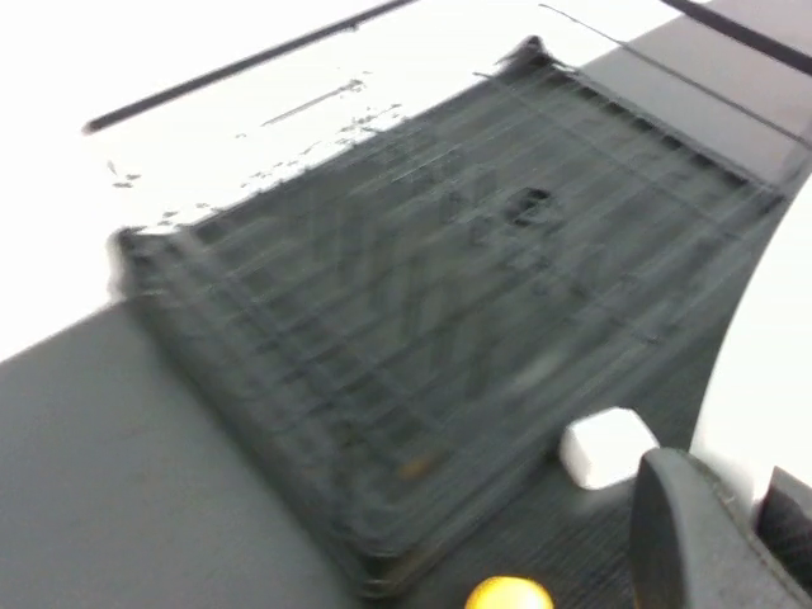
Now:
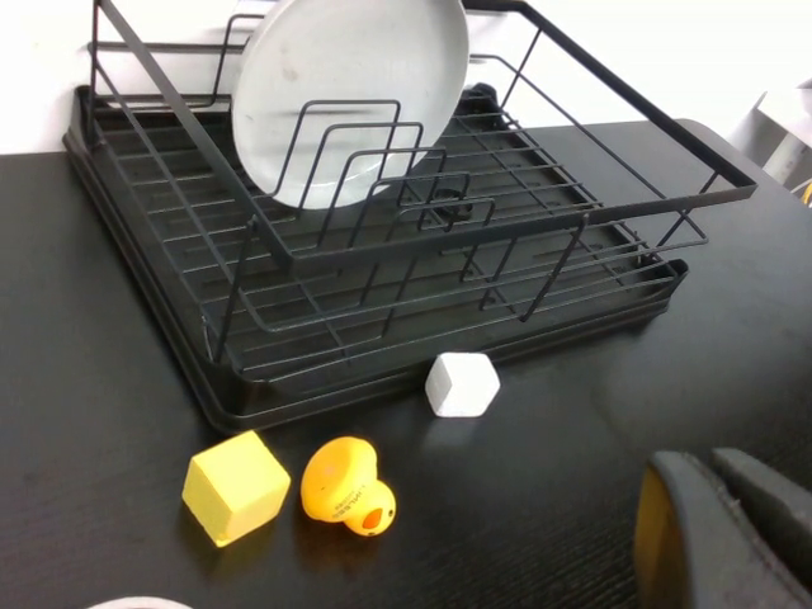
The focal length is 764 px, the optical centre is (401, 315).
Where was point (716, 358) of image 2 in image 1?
out of view
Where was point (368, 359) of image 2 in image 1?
[495, 451]
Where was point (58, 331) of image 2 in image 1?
[179, 534]
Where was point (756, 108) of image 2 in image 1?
out of view
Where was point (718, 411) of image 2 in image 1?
out of view
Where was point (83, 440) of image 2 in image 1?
out of view
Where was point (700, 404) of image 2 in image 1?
out of view
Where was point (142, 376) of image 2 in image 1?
[276, 557]
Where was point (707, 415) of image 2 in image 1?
out of view
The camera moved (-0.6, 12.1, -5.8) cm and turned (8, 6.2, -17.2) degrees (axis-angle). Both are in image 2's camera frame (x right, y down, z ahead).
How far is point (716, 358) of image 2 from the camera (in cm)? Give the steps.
Match in image 1: out of view, so can't triangulate
Estimated depth: about 65.7 cm
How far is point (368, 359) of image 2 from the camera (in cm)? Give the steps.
Match in image 1: (495, 451)
Lens distortion: small
Corrected for the turn = (495, 451) rotated by (-8, -6.2, 17.2) degrees = (353, 573)
Parallax in y = 573 - 359 = 214 px
Pixels from centre = 573 - 315 = 258 px
Depth = (focal length * move down - pixels from centre * move ahead) / parallax = (764 * 12.1 - 258 * (-5.8)) / 214 = (9244.4 - (-1496.4)) / 214 = 10740.8 / 214 = 50.2 cm
